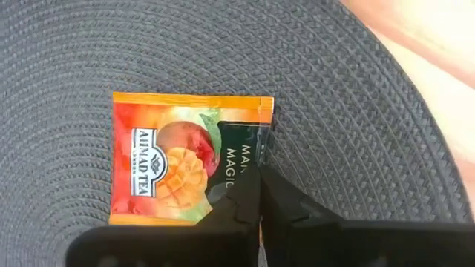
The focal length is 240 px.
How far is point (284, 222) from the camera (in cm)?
6.6
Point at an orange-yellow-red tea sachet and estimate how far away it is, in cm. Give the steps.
Pixel: (190, 138)
Endpoints: (114, 158), (258, 162)
Size in pixels = √((258 − 114)² + (162 − 158)²) = 144 px
Real size ≈ 6.7 cm
Depth = focal length × real size / size in pixels = 240 × 6.7 / 144 = 11.2 cm
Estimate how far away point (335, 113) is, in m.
0.102
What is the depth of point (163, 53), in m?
0.117
